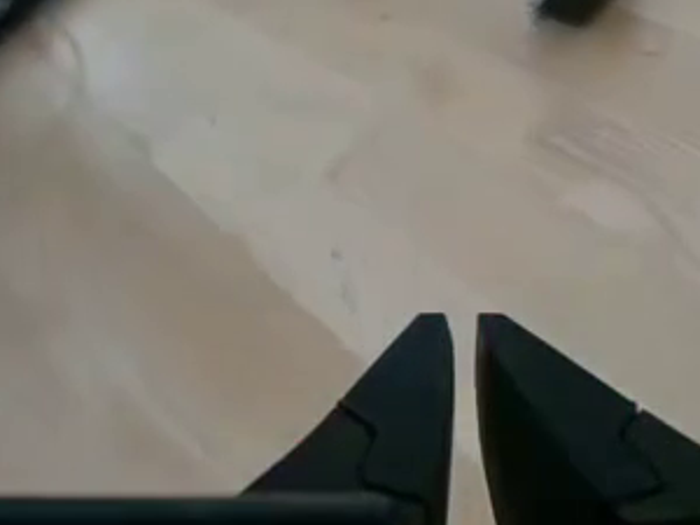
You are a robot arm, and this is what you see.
<question>Estimate how far the spot at pixel (x=556, y=337) lies from the spot at pixel (x=470, y=467) in the physical scene.
1. 11.4 centimetres 2. 2.4 centimetres 3. 5.3 centimetres 4. 1.1 centimetres</question>
<answer>3</answer>
<question>Out of the spot at pixel (x=159, y=22) and the spot at pixel (x=589, y=479), which is closer in?
1. the spot at pixel (x=159, y=22) 2. the spot at pixel (x=589, y=479)</question>
<answer>2</answer>
<question>quick check: the spot at pixel (x=470, y=467) or the spot at pixel (x=94, y=197) closer to cam?
1. the spot at pixel (x=470, y=467) 2. the spot at pixel (x=94, y=197)</question>
<answer>1</answer>
<question>Hey, which is nearer the camera, the spot at pixel (x=556, y=337) or the spot at pixel (x=362, y=150)?
1. the spot at pixel (x=362, y=150) 2. the spot at pixel (x=556, y=337)</question>
<answer>2</answer>
<question>Estimate how far from the lens the spot at pixel (x=472, y=458) is.
1. 24.9 centimetres 2. 42.7 centimetres</question>
<answer>1</answer>
<question>Calculate the distance from the spot at pixel (x=362, y=150) to the spot at pixel (x=472, y=458).
1. 32.0 centimetres 2. 14.8 centimetres 3. 69.0 centimetres</question>
<answer>2</answer>
<question>In the actual world, the spot at pixel (x=94, y=197) is how far from the spot at pixel (x=159, y=22)?
1. 13.0 centimetres 2. 8.0 centimetres</question>
<answer>1</answer>
